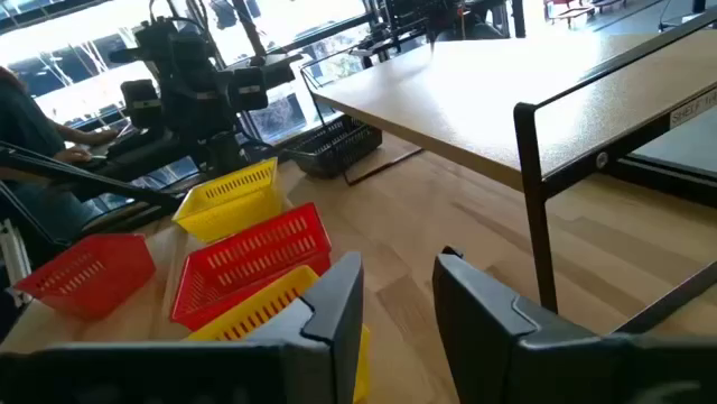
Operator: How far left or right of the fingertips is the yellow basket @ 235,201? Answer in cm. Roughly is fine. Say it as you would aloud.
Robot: nineteen centimetres to the left
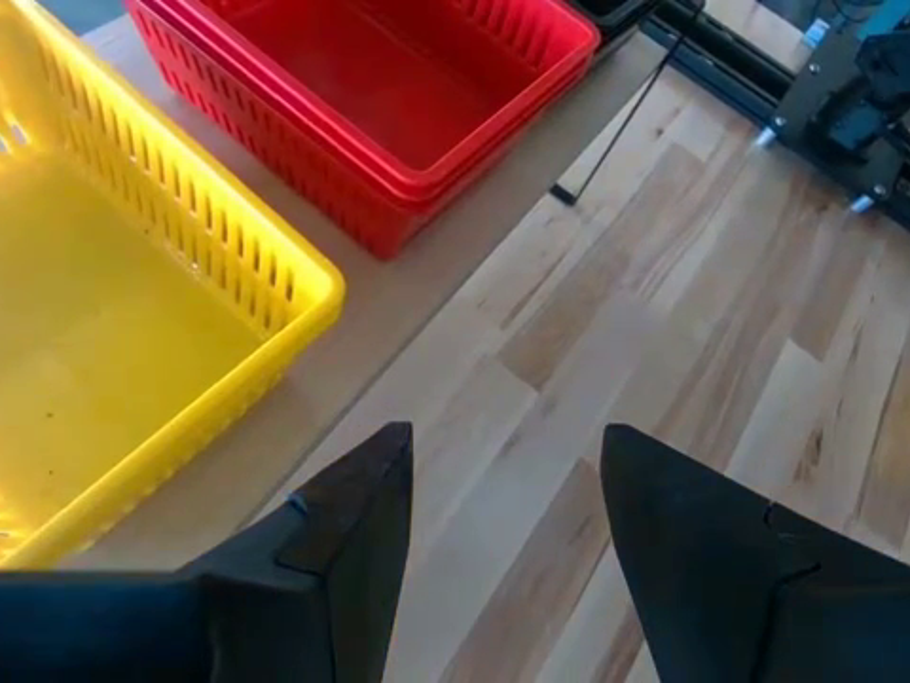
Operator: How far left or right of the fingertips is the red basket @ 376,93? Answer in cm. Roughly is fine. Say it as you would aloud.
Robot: five centimetres to the left
